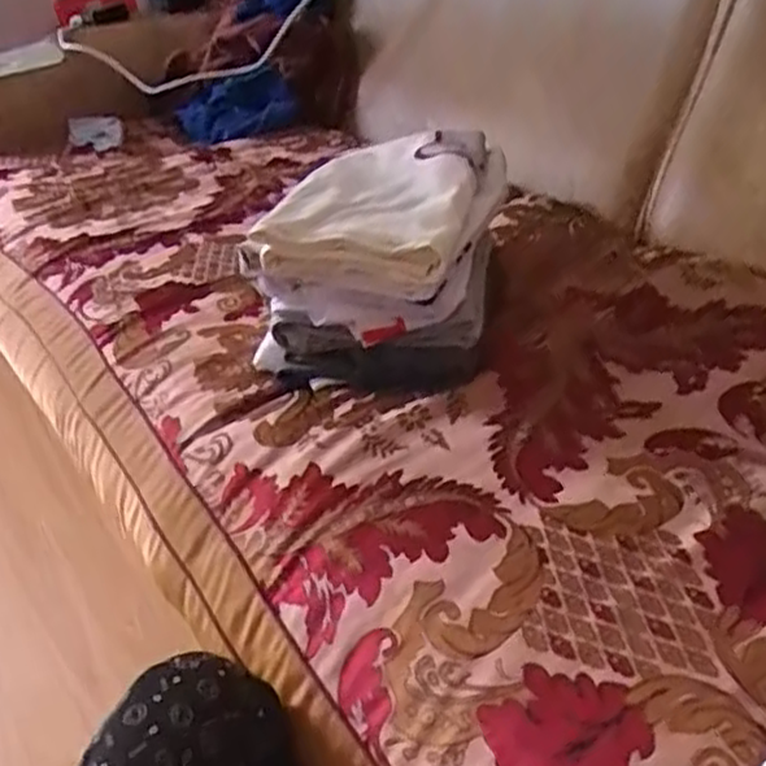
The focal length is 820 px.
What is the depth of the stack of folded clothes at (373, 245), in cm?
73.8
